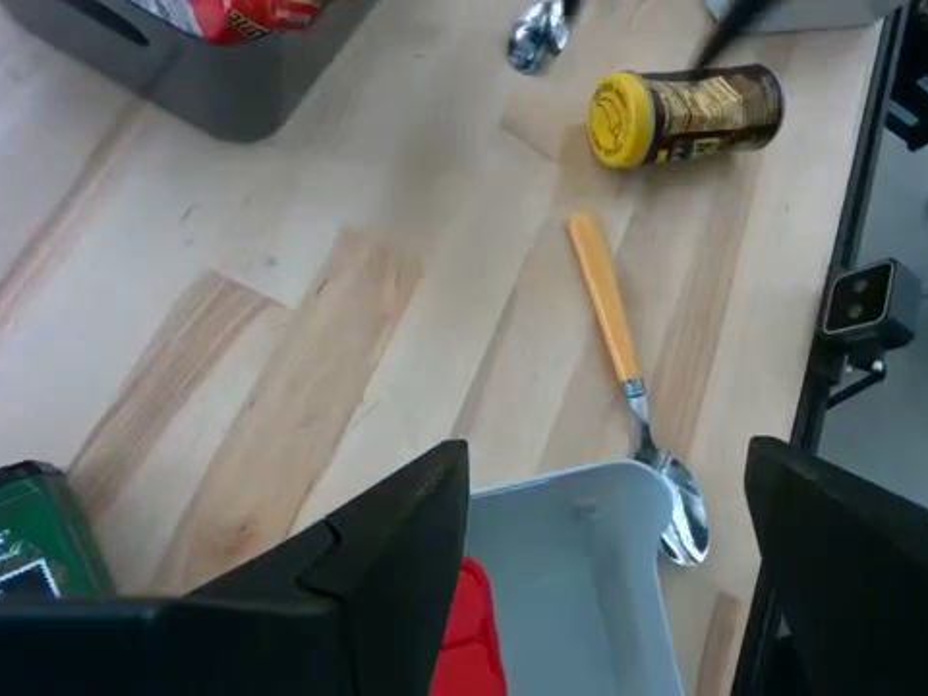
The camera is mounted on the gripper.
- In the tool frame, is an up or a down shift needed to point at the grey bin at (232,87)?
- up
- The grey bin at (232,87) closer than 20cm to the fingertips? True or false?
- false
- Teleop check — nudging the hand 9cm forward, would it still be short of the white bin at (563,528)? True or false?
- true
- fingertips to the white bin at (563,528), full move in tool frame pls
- 0.6cm to the left; 12.9cm down; 16.1cm forward
